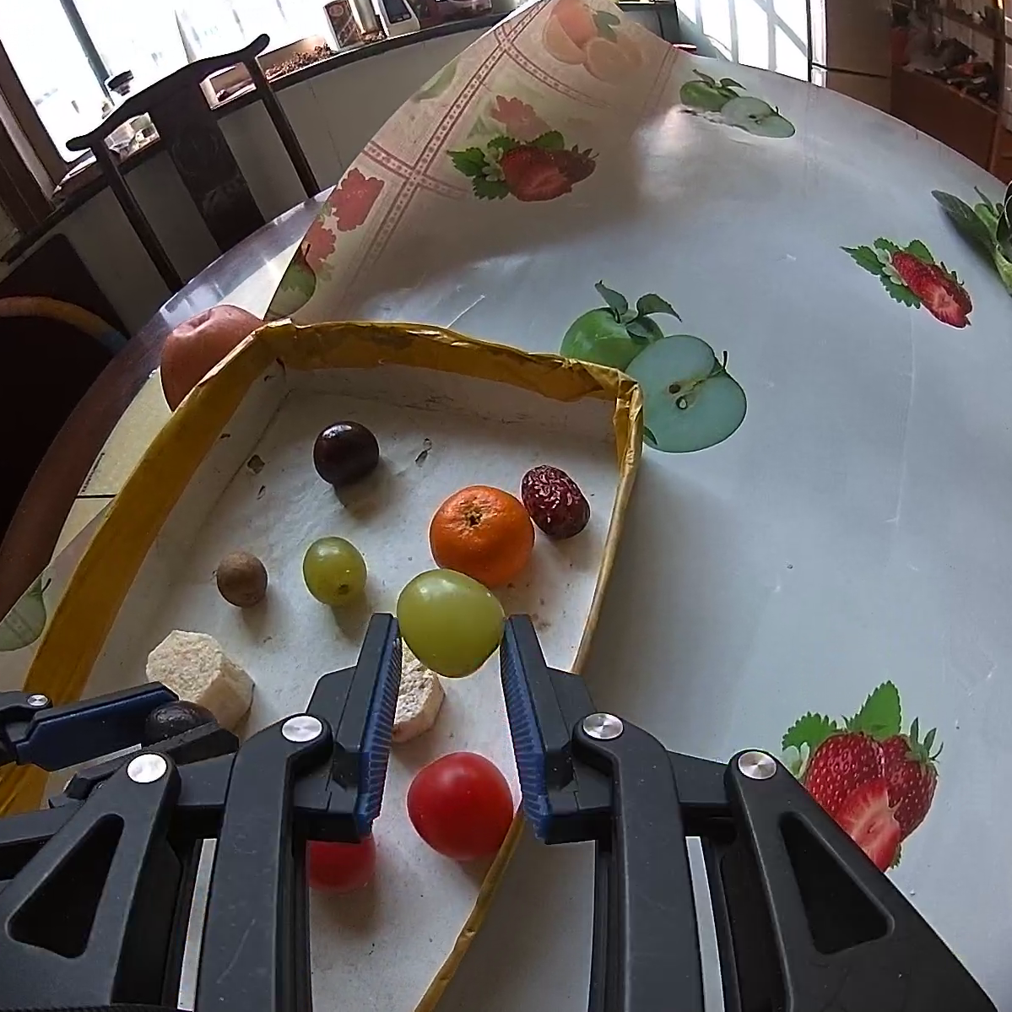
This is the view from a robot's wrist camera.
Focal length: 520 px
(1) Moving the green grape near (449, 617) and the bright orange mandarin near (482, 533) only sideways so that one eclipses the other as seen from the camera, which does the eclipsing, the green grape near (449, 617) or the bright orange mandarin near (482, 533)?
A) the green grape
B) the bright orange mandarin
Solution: A
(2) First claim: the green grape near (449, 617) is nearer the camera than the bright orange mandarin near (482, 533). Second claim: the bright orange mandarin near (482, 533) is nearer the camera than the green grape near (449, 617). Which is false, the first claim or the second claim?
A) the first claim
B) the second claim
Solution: B
